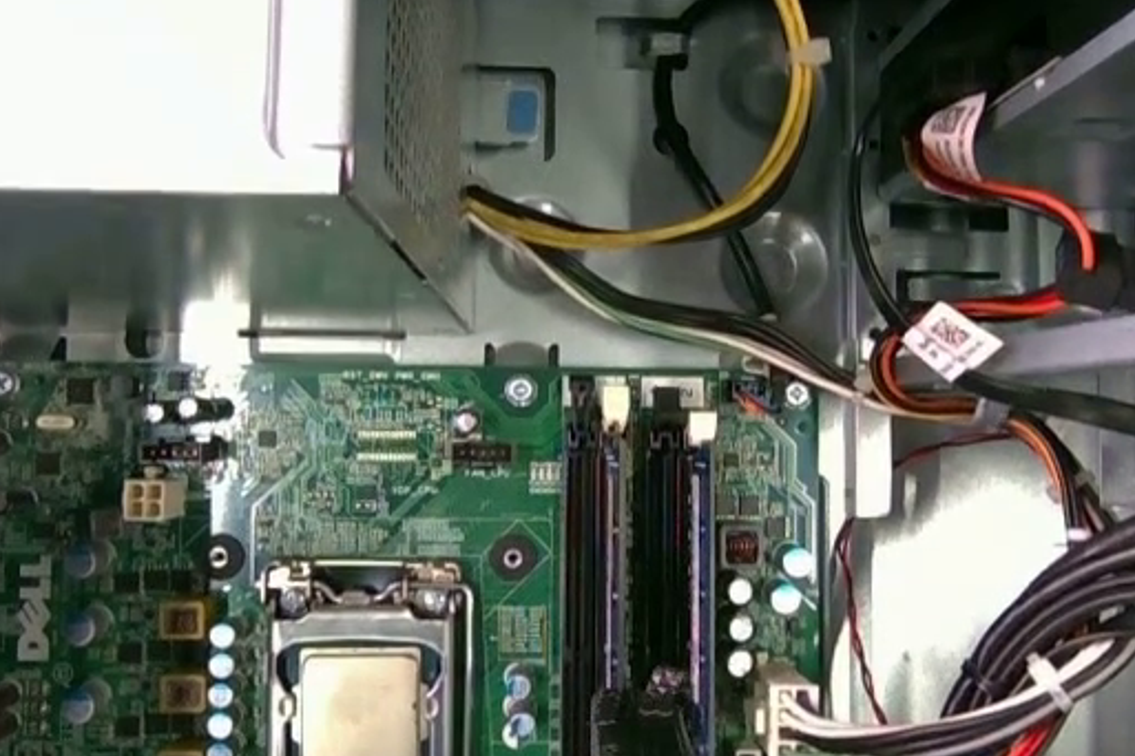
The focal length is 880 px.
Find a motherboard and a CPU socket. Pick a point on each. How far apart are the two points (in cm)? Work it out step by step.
Motherboard: pixel (204, 613), depth ≈ 21.6 cm
CPU socket: pixel (372, 637), depth ≈ 22.0 cm
Offset across the image ≈ 4.2 cm
Depth offset = 22.0 − 21.6 = 0.4 cm
Distance = √(offset across the image² + depth offset²) = √(4.2² + 0.4²) = 4.2 cm
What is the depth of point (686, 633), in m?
0.216
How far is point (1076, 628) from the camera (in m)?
0.181
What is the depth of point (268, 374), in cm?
22.7
